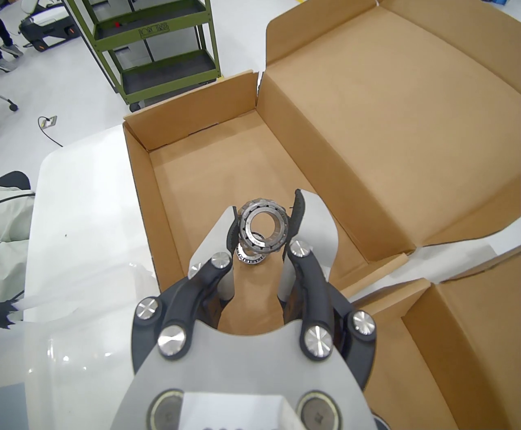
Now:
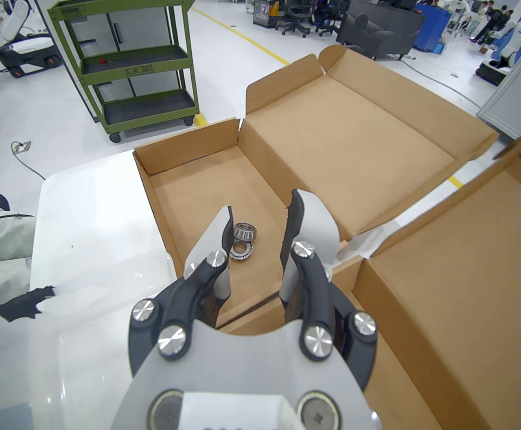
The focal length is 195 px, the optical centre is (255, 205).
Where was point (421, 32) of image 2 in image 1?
out of view
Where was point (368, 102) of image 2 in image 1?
[444, 42]
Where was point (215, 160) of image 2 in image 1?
[227, 130]
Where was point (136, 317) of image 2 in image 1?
on the gripper
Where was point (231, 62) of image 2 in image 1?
[256, 16]
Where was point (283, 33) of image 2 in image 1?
out of view
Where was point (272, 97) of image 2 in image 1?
[302, 39]
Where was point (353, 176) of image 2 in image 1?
[422, 155]
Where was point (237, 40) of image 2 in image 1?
out of view
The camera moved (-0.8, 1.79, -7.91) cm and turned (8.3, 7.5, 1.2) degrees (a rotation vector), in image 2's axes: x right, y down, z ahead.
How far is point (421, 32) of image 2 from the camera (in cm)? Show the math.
In image 1: out of view, so can't triangulate
Estimated depth: about 256.3 cm
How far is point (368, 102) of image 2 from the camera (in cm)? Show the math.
In image 1: (444, 42)
Lens distortion: too large to triangulate
Estimated depth: about 34.4 cm
